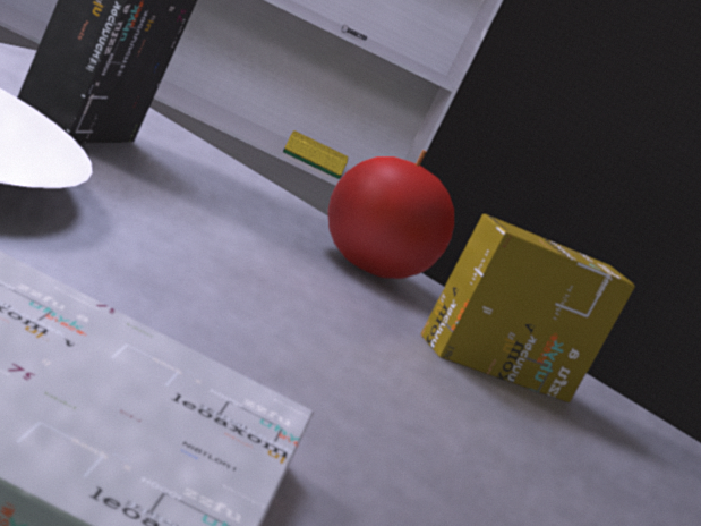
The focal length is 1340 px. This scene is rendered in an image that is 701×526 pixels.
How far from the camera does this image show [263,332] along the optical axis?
1.985ft

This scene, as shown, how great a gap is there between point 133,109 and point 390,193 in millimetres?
170

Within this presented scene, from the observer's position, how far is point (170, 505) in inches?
13.90

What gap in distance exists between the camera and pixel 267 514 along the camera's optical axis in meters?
0.432

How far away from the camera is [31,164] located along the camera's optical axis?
642 mm

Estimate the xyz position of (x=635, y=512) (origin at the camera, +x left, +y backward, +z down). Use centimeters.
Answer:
(-13.1, -61.5, 11.4)

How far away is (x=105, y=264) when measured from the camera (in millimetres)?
590

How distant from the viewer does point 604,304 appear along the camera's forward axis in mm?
725

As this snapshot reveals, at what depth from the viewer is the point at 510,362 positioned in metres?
0.720

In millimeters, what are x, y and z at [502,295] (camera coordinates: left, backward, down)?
(-80, -702, 17)

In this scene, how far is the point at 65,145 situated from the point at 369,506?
0.945ft

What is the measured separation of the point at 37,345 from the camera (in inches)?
16.16

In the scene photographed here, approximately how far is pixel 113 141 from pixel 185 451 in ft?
1.489

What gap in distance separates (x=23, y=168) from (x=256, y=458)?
0.920 feet

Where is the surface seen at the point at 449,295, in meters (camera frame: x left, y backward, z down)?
(-0.053, -0.717, 0.017)

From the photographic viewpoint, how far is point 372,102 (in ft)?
6.880
